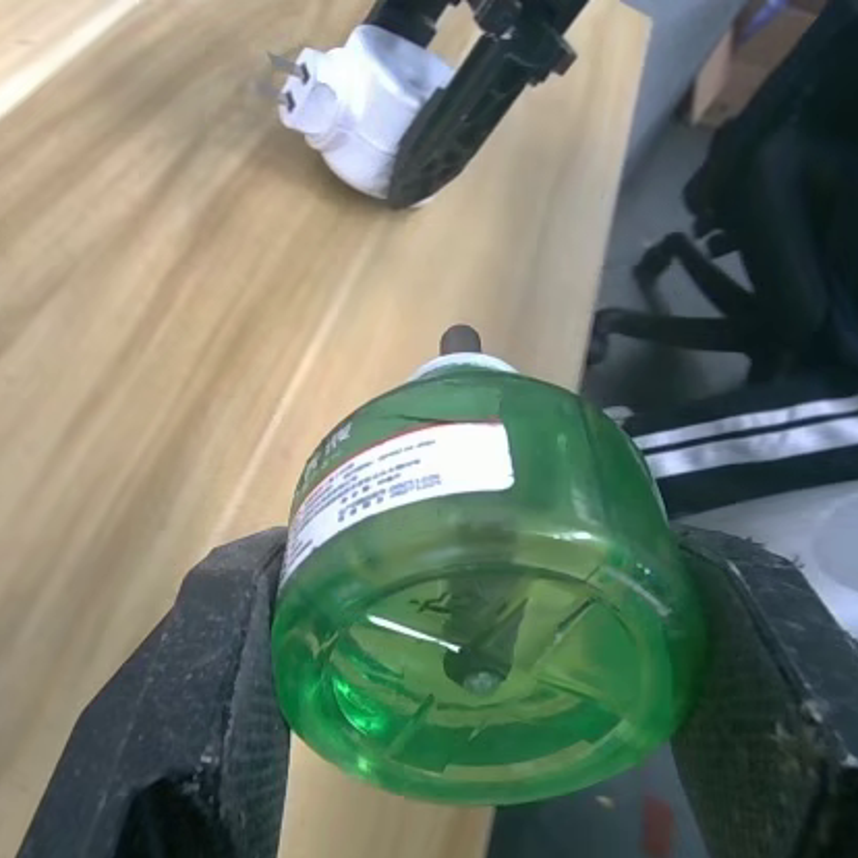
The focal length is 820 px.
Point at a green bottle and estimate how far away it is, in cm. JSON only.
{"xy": [490, 633], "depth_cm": 7.6}
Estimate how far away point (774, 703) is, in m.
0.07
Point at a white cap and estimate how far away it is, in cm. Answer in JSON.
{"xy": [355, 98], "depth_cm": 30.2}
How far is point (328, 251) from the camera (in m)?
0.31
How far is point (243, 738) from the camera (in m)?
0.07
